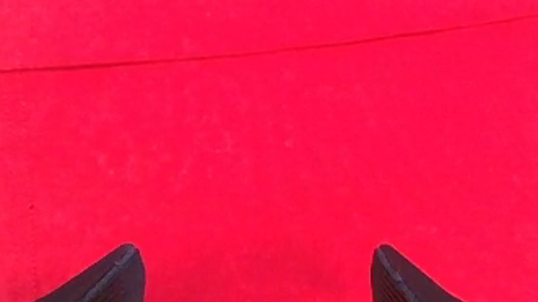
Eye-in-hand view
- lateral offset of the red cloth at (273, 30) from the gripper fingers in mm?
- 4 millimeters to the right.
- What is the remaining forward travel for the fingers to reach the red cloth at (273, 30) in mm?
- 115 millimeters.
